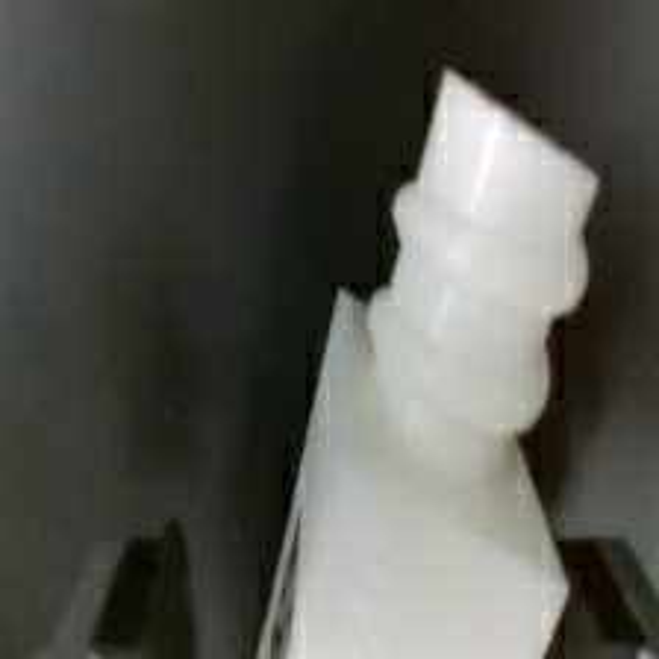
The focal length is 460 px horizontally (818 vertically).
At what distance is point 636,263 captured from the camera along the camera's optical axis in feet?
0.26

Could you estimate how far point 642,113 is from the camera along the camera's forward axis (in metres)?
0.07

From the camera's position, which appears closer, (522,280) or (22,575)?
(522,280)

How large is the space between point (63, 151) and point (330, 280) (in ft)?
0.15

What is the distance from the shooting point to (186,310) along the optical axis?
82mm

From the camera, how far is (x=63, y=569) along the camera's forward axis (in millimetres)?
96

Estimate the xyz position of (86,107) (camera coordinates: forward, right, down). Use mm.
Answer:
(75, -40, -20)

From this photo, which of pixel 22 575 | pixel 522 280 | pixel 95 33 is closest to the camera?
pixel 522 280

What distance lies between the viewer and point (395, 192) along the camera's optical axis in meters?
0.08

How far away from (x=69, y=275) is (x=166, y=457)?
2.5cm

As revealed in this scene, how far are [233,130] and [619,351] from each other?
69 millimetres

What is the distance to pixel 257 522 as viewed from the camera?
92 mm

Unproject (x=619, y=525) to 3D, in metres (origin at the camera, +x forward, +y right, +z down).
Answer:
(0.089, 0.054, 0.022)

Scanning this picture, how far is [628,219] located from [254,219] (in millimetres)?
62

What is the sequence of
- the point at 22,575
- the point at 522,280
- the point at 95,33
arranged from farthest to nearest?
the point at 22,575, the point at 95,33, the point at 522,280

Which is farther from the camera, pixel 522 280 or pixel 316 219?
pixel 316 219

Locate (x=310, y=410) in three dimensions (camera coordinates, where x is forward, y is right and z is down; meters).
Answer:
(0.086, -0.004, 0.009)

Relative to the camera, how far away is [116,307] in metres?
0.08

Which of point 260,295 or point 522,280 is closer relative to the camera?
point 522,280

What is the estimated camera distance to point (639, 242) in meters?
0.08

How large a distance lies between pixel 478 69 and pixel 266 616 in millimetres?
71

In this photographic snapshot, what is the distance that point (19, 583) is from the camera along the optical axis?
0.318 feet
